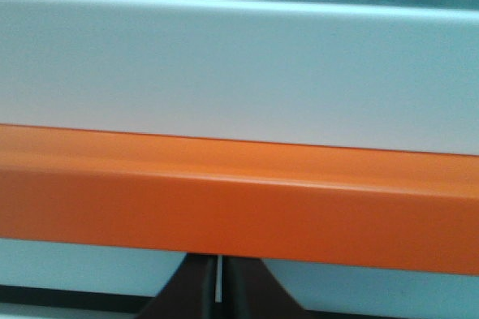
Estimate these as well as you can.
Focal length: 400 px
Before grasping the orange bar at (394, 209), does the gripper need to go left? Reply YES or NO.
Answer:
NO
